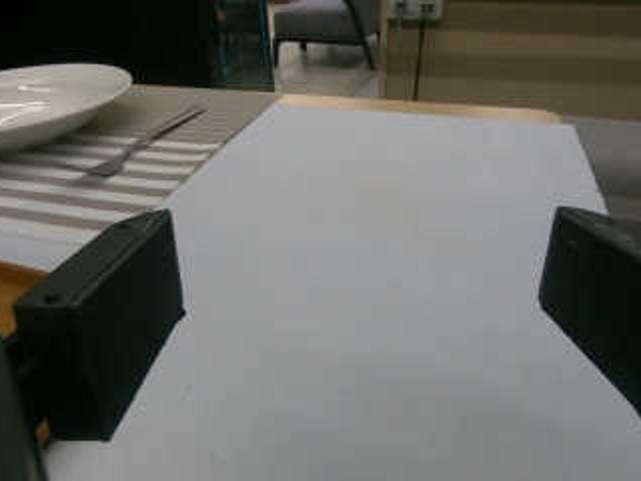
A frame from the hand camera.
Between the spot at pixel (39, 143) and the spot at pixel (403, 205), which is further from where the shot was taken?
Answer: I'd go with the spot at pixel (39, 143).
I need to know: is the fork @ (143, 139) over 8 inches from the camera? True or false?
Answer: True.
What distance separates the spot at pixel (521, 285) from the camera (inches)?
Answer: The depth is 8.2 inches.
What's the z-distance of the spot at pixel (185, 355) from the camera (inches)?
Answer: I'd say 7.4 inches.
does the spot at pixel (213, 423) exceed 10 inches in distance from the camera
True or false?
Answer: False.
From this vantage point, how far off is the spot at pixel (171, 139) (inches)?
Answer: Maybe 15.3 inches.
